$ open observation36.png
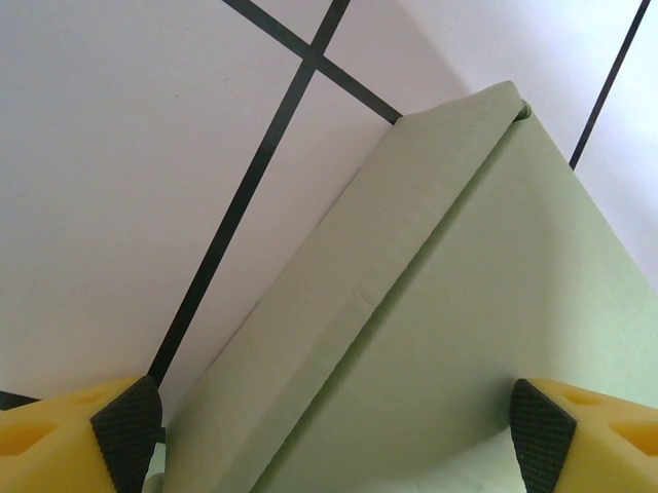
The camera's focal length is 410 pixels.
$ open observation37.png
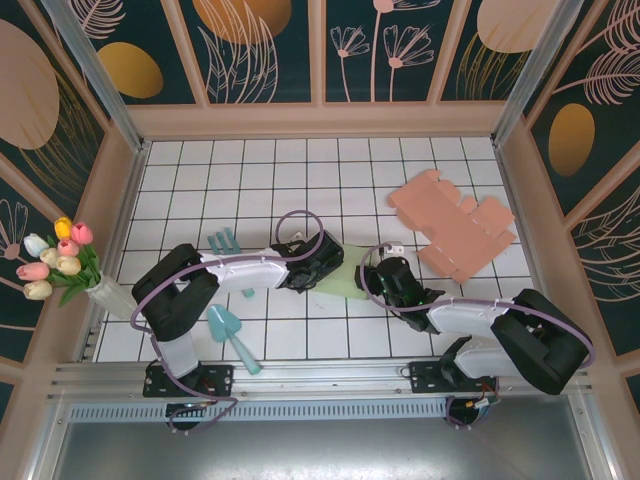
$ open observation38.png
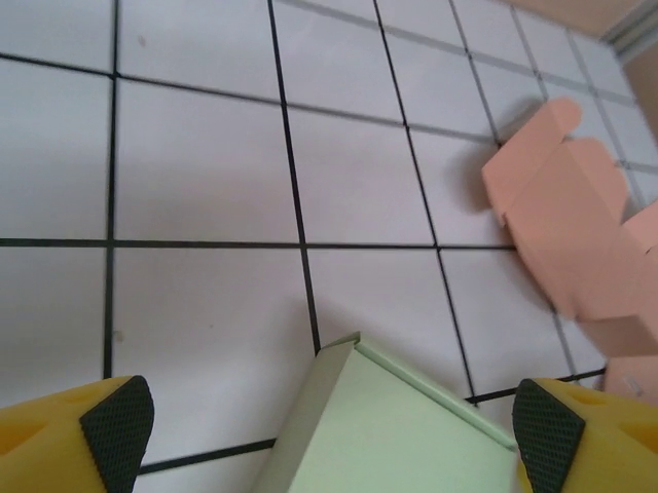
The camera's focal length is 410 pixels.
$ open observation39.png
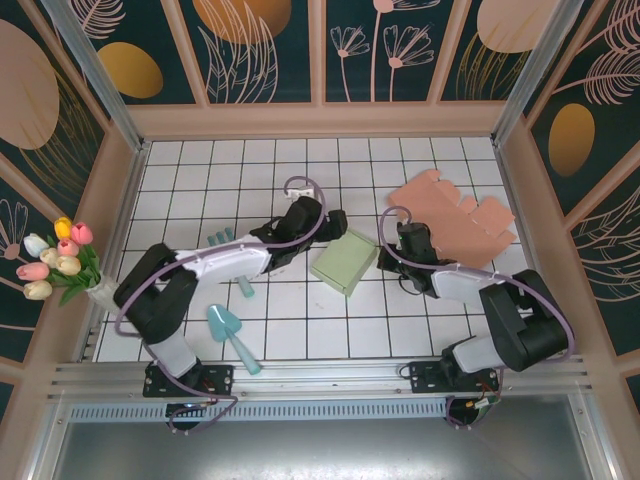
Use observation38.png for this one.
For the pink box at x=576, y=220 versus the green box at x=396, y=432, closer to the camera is the green box.
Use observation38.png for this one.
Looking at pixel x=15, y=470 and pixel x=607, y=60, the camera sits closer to pixel x=15, y=470.
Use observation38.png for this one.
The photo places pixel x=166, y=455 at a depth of one hundred seventy-two millimetres.
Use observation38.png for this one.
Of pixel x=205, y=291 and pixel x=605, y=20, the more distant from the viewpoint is pixel x=605, y=20.
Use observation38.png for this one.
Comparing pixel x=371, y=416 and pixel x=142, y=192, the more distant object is pixel x=142, y=192.
